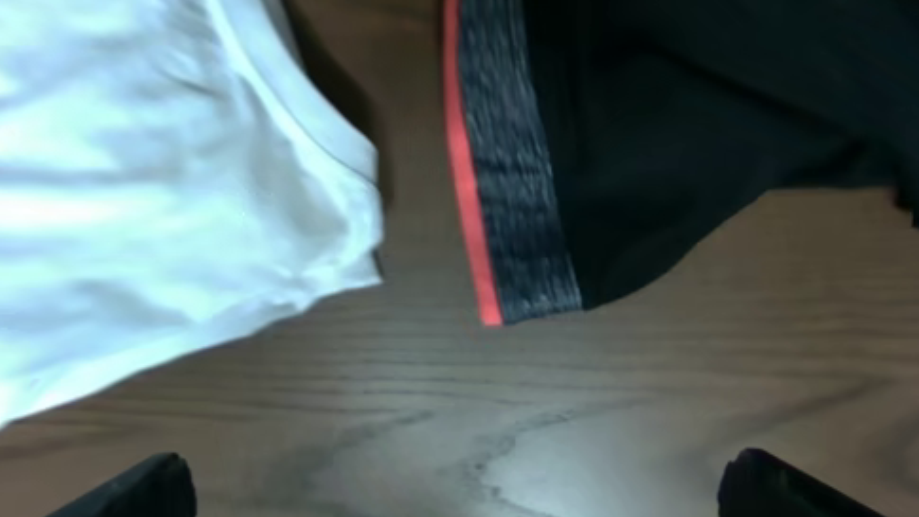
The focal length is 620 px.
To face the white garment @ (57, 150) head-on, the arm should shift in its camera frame up.
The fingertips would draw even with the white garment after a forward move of 14.2 cm.
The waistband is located 19.5 cm from the end effector's fingertips.
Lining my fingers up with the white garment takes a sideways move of 14.3 cm left.
